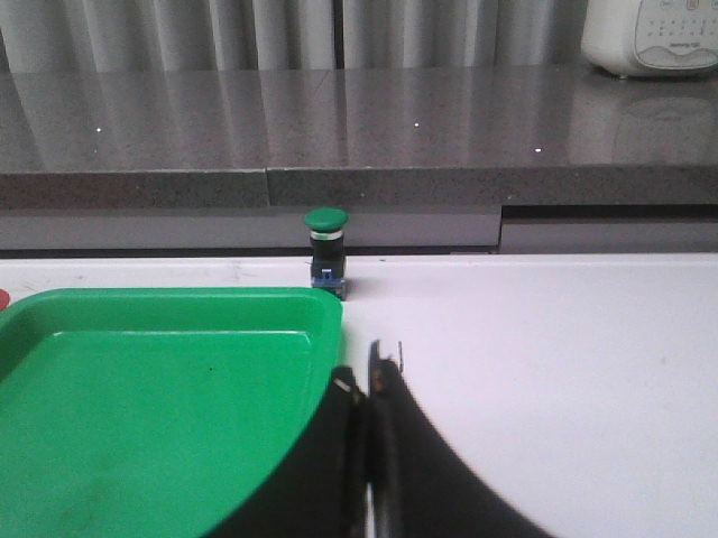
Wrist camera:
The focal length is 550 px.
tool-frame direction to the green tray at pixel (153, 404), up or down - down
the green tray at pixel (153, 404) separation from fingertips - 297 mm
